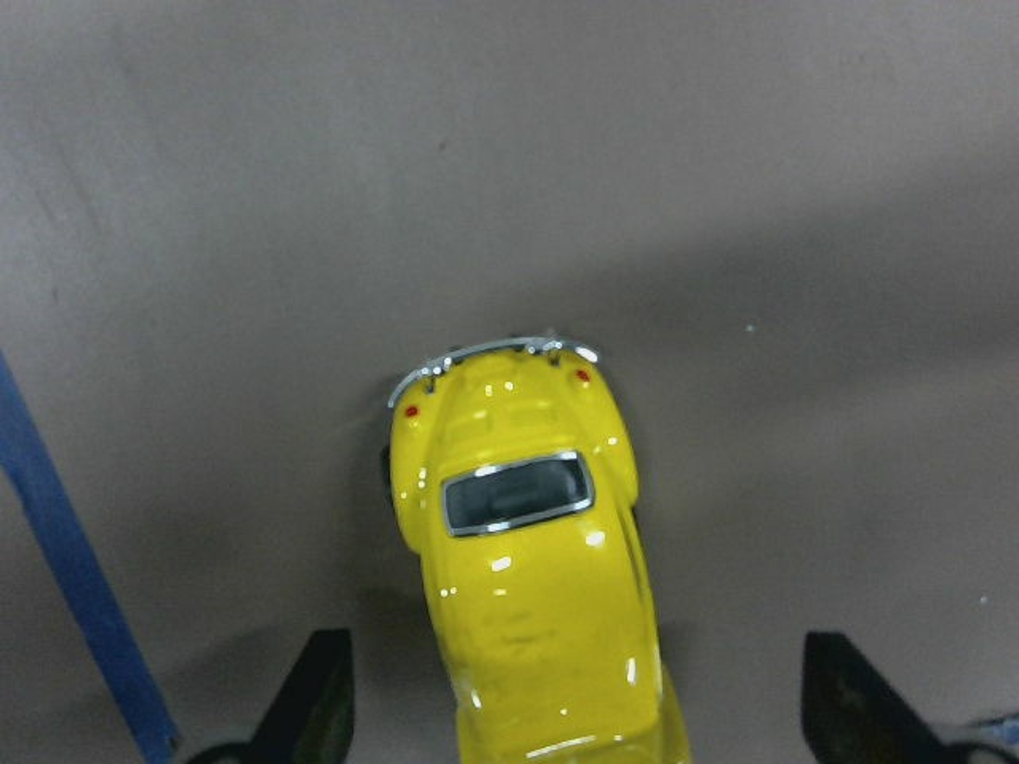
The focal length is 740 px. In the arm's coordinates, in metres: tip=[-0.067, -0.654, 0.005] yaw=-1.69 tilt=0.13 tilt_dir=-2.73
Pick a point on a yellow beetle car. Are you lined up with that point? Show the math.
Yellow beetle car: pixel (515, 470)
Going straight down, the gripper lands at: (570, 648)
Gap right in the image: about -0.013 m
Gap up in the image: about 0.049 m
Image right, in the arm's axes = (cos(yaw), sin(yaw)) = (cos(-1.69), sin(-1.69)) = (-0.119, -0.993)
Image up, in the arm's axes = (-sin(yaw), cos(yaw)) = (0.993, -0.119)
Move = gap right * image right + gap up * image up = -0.013 * (-0.119, -0.993) + 0.049 * (0.993, -0.119) = (0.050, 0.007) m
Target = tip + move = (-0.067, -0.654) + (0.050, 0.007) = (-0.017, -0.647) m
Length of the move = sqrt(0.050^2 + 0.007^2) = 0.050 m
Lined up (within 0.02 m)? 0.050 >= 0.02, so no
